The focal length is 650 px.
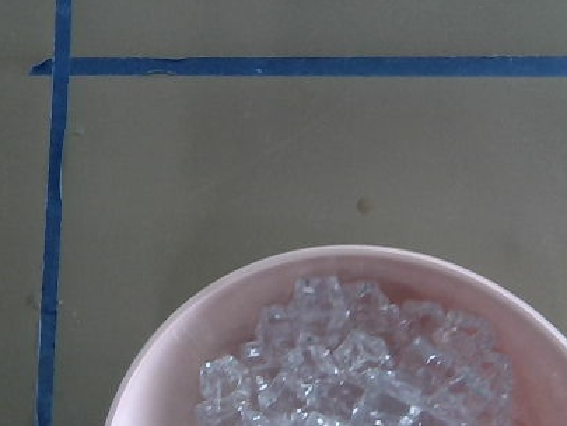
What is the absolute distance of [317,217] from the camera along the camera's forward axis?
339 mm

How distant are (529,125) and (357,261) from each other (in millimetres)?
127

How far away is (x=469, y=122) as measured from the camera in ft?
1.07

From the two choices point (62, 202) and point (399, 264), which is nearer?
point (399, 264)

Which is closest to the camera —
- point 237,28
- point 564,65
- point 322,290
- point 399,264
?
point 399,264

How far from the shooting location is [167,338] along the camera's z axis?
0.897 feet

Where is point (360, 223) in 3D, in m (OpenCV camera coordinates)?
(0.040, 0.005, 0.335)

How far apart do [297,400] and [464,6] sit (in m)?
0.21

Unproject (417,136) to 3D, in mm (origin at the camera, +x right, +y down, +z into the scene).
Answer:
(69, -39, 331)

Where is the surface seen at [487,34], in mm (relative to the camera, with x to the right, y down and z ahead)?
(103, -90, 326)

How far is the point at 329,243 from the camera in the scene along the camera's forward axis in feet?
1.11

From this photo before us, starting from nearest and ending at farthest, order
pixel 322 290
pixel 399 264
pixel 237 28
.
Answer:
pixel 399 264
pixel 322 290
pixel 237 28

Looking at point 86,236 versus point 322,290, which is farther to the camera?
point 86,236

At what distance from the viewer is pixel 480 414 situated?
0.907 feet

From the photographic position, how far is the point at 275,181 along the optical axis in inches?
13.52

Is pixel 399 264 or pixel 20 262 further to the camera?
pixel 20 262

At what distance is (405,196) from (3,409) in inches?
10.06

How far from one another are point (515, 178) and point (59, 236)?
24.8 cm

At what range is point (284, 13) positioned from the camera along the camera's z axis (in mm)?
344

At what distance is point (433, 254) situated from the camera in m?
0.33

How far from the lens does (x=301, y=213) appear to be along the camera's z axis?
341 mm

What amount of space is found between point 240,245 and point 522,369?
15.2 centimetres

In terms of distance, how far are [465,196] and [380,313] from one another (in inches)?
3.20
